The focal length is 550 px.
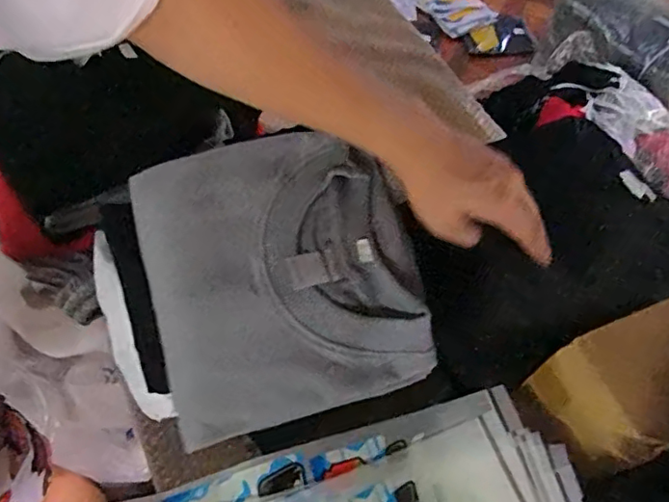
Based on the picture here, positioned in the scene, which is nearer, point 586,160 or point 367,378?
point 367,378

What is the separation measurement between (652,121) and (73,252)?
138.0 cm

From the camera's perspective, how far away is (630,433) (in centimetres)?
40.3

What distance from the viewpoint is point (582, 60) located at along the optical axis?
60.87 inches

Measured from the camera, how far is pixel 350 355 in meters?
0.40

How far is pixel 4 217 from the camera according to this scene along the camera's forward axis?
2.010ft

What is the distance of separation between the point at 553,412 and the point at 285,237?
0.29m

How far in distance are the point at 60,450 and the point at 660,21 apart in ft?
5.69

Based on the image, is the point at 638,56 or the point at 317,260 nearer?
the point at 317,260

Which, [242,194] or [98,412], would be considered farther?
[98,412]

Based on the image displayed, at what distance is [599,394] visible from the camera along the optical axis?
16.42 inches

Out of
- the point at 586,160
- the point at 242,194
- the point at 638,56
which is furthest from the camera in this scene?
the point at 638,56

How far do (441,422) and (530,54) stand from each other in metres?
1.81

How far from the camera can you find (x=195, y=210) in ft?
1.38

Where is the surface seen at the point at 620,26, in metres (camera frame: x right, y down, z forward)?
(0.820, -0.644, 1.586)

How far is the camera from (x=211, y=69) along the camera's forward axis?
1.219ft

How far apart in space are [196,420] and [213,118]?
1.049 feet

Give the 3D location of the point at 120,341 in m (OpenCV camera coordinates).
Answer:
(-0.200, 0.085, 0.517)

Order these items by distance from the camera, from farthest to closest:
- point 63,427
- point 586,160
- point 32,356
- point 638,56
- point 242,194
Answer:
point 638,56
point 32,356
point 63,427
point 586,160
point 242,194

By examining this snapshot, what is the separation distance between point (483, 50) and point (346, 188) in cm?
180.8

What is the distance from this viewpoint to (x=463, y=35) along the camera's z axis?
80.58 inches

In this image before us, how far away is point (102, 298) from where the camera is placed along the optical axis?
1.725 feet

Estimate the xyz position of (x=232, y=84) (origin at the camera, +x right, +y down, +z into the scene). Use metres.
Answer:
(-0.069, -0.114, 0.378)
